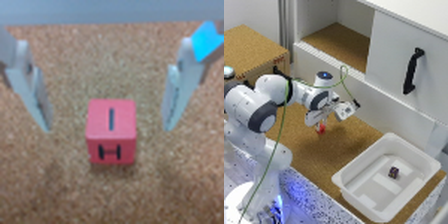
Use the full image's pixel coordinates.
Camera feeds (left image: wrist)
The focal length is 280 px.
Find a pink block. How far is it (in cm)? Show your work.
Pixel: (110, 134)
Edge pixels: (110, 100), (110, 164)
Span in pixels = 164 − 100 = 64 px
Actual span ≈ 4.8 cm
Distance from the camera = focal length × actual span / span in pixels = 280 × 4.8 / 64 = 21.0 cm
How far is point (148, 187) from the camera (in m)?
0.21
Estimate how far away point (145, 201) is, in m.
0.20
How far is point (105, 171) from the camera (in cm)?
21.5
